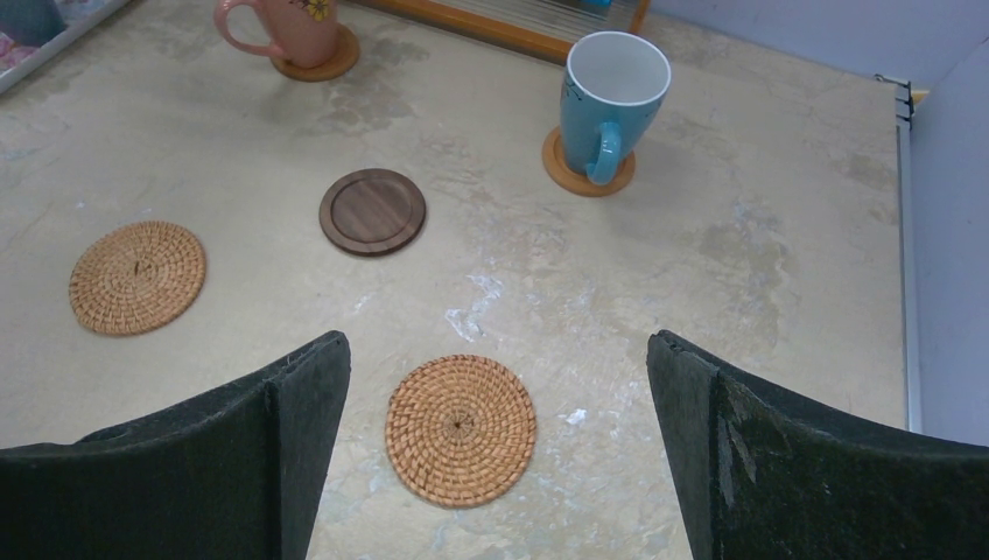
1. Is the gap between the fingertips and the small grey-blue cup @ 619,75 smaller than 0.2 meters?
a: No b: Yes
a
2. What lateral offset separates the dark brown coaster @ 372,209 from the gripper's fingertips?
a: 0.11 meters left b: 0.11 meters right
a
3. Is the woven coaster @ 462,414 sitting left or right of the fingertips?
a: left b: right
a
4. How far is the tan coaster @ 139,273 laterally from where the fingertips are?
a: 0.28 meters left b: 0.28 meters right
a
